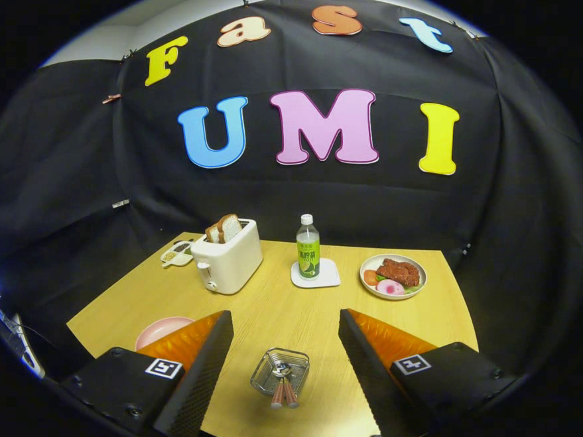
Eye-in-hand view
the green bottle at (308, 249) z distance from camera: 56.4 cm
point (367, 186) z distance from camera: 72.4 cm
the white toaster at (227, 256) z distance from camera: 52.8 cm
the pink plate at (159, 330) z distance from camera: 40.2 cm
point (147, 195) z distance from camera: 95.8 cm
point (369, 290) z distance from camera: 51.2 cm
